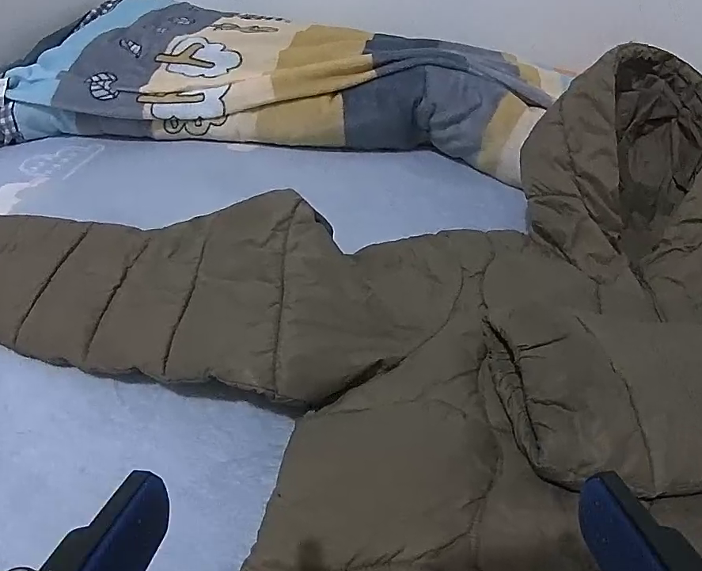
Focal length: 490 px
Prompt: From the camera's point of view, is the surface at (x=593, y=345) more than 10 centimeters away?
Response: Yes.

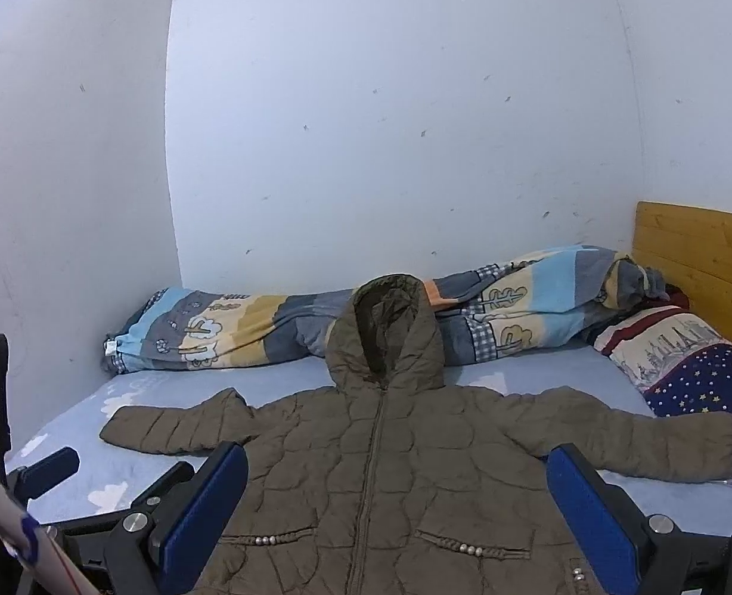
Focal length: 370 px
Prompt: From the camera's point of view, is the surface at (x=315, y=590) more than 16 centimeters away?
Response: Yes.

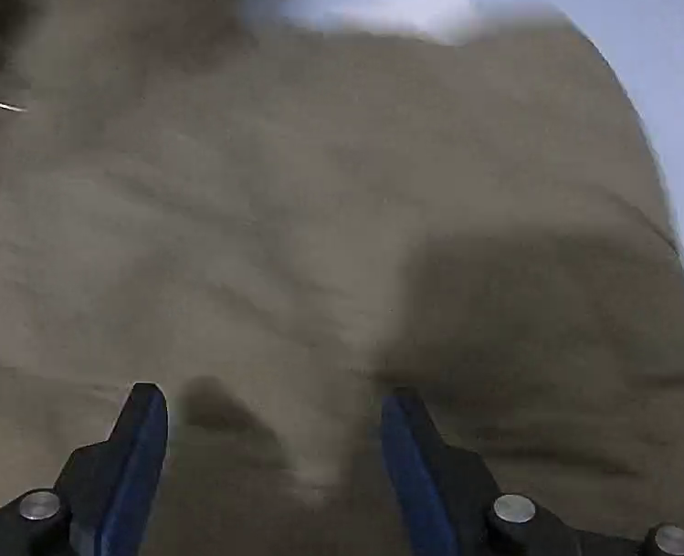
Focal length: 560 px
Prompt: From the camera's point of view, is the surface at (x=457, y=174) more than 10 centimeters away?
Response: Yes.

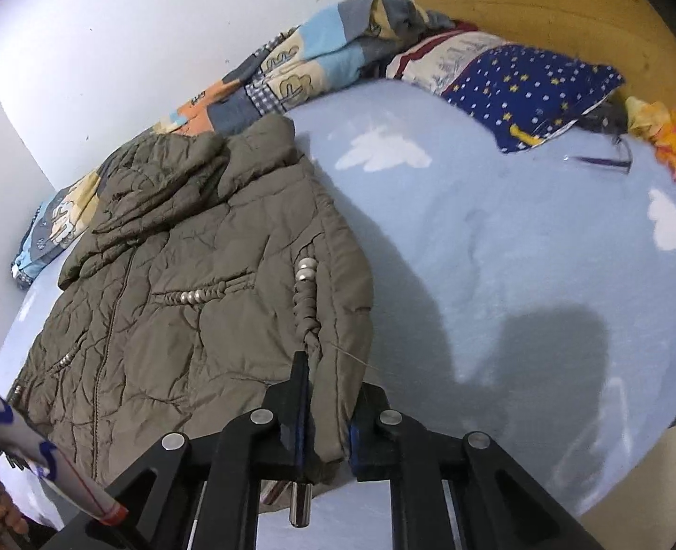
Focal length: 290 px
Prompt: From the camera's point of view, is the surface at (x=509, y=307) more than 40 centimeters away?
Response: No.

